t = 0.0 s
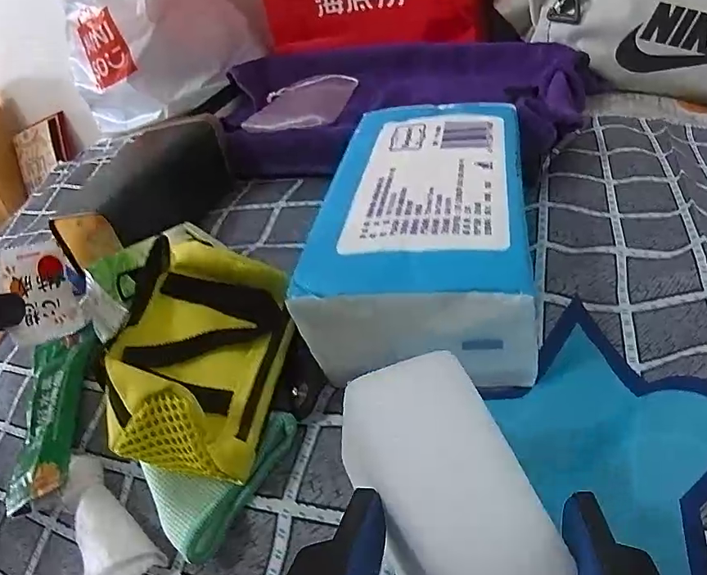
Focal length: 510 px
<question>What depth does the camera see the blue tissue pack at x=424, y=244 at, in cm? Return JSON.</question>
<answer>{"result_cm": 18.1}</answer>
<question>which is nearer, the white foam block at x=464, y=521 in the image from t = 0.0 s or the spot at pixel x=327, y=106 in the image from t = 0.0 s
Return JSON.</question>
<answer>{"result": "white foam block at x=464, y=521 in the image from t = 0.0 s"}</answer>
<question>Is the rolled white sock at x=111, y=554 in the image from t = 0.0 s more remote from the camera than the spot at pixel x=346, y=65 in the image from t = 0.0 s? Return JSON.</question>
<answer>{"result": false}</answer>
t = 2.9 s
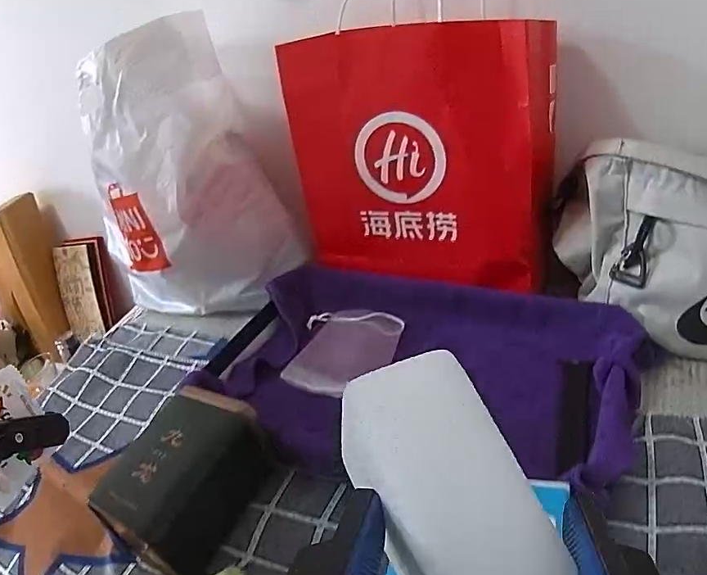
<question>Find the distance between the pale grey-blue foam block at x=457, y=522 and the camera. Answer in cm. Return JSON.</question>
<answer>{"result_cm": 9.6}</answer>
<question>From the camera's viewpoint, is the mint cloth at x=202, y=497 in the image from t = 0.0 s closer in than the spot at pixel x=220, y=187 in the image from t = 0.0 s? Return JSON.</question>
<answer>{"result": true}</answer>
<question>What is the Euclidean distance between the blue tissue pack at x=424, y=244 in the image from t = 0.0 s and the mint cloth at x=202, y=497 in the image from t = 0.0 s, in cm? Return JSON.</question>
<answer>{"result_cm": 12.5}</answer>
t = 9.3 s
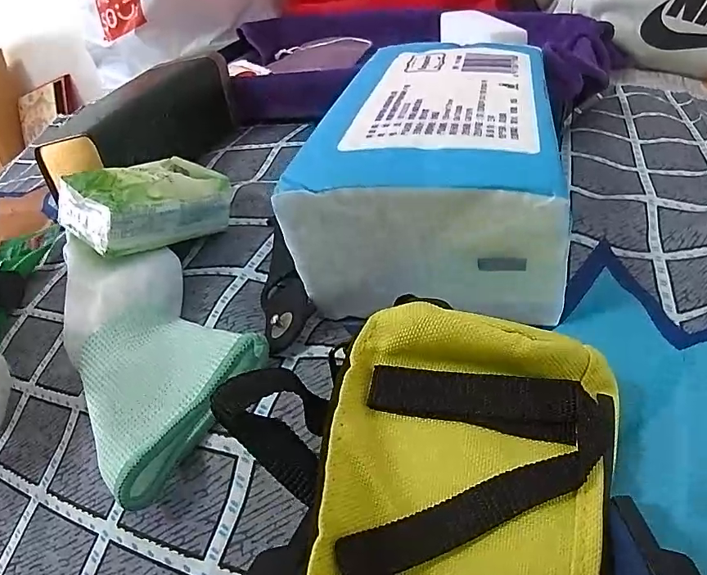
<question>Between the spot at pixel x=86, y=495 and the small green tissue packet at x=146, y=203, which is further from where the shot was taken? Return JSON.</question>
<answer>{"result": "small green tissue packet at x=146, y=203"}</answer>
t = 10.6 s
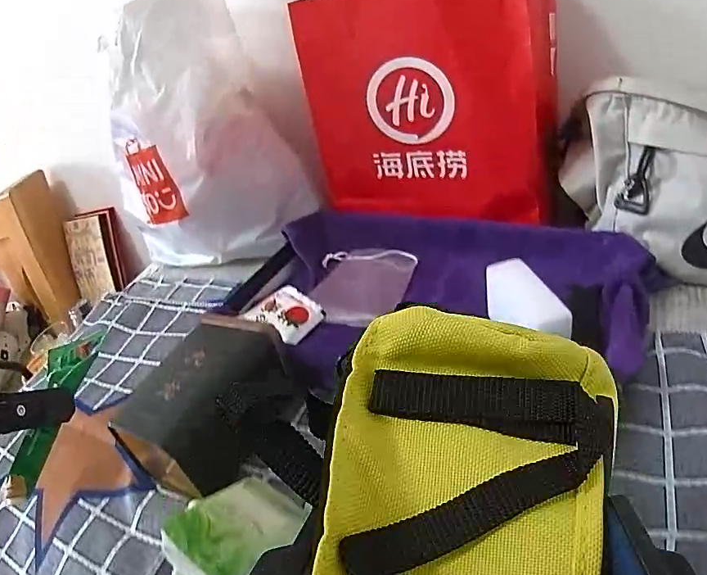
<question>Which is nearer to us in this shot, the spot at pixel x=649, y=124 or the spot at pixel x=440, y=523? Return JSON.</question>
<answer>{"result": "spot at pixel x=440, y=523"}</answer>
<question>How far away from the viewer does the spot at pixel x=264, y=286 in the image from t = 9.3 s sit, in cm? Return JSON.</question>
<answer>{"result_cm": 20.5}</answer>
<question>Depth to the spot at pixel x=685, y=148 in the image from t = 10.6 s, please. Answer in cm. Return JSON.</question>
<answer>{"result_cm": 34.3}</answer>
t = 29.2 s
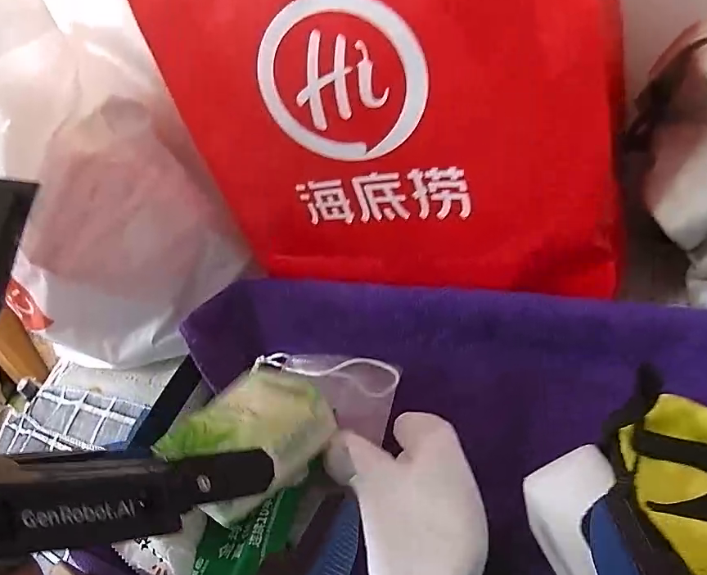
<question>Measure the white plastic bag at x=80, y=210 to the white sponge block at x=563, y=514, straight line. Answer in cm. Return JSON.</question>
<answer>{"result_cm": 30.7}</answer>
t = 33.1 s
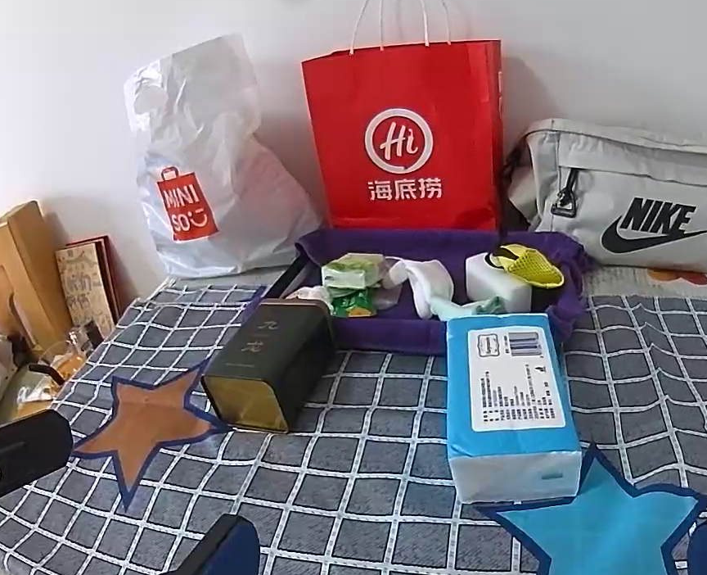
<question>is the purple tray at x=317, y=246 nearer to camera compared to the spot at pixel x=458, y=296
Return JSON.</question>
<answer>{"result": false}</answer>
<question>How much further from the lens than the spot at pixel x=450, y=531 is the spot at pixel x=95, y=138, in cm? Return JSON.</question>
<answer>{"result_cm": 56.4}</answer>
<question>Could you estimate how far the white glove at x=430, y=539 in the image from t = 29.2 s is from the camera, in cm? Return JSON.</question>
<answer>{"result_cm": 15.5}</answer>
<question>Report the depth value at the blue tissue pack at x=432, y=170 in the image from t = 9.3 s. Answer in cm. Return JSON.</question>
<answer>{"result_cm": 14.2}</answer>
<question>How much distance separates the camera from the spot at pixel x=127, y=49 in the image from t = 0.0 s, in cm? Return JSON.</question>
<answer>{"result_cm": 47.5}</answer>
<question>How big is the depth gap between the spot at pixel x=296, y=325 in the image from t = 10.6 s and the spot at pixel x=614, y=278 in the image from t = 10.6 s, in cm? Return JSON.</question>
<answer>{"result_cm": 5.9}</answer>
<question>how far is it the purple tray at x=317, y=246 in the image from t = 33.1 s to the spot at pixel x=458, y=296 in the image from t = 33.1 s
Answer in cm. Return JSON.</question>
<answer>{"result_cm": 20.9}</answer>
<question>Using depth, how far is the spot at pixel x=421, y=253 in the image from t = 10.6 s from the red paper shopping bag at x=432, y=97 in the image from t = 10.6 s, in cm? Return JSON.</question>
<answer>{"result_cm": 15.2}</answer>
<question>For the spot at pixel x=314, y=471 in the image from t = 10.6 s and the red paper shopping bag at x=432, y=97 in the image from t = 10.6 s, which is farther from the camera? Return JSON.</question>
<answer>{"result": "red paper shopping bag at x=432, y=97 in the image from t = 10.6 s"}</answer>
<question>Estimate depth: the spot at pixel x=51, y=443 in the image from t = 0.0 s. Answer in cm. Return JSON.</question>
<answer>{"result_cm": 20.9}</answer>
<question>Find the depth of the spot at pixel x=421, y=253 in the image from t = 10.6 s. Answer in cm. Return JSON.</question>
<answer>{"result_cm": 49.1}</answer>
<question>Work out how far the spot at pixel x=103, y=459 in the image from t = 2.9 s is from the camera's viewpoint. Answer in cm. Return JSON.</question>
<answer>{"result_cm": 40.0}</answer>
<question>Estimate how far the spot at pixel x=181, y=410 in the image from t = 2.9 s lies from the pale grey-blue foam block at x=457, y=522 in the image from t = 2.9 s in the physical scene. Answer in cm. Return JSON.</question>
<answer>{"result_cm": 28.8}</answer>
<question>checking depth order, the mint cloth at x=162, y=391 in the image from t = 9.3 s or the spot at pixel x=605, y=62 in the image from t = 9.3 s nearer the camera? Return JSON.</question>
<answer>{"result": "mint cloth at x=162, y=391 in the image from t = 9.3 s"}</answer>
